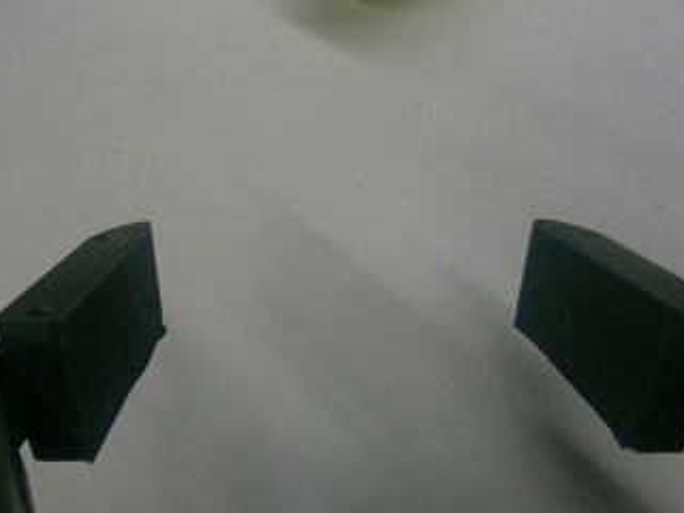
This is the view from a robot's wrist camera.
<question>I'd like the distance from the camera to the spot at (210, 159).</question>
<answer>The camera is 160 mm from the spot at (210, 159).</answer>
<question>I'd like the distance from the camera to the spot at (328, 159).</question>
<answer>The camera is 150 mm from the spot at (328, 159).</answer>
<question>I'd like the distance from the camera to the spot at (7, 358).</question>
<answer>The camera is 61 mm from the spot at (7, 358).</answer>
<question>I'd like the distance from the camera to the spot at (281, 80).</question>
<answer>The camera is 169 mm from the spot at (281, 80).</answer>
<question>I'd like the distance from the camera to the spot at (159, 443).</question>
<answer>The camera is 122 mm from the spot at (159, 443).</answer>
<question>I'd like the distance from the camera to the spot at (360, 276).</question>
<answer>The camera is 131 mm from the spot at (360, 276).</answer>
